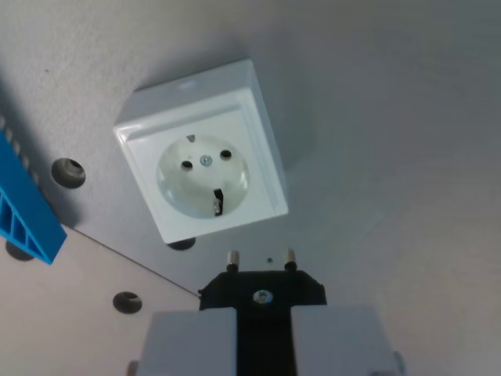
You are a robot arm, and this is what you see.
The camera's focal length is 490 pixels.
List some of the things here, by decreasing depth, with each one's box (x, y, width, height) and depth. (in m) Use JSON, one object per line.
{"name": "blue plastic part", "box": [0, 132, 67, 132], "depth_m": 0.236}
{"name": "white power socket", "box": [114, 60, 174, 184], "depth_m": 0.216}

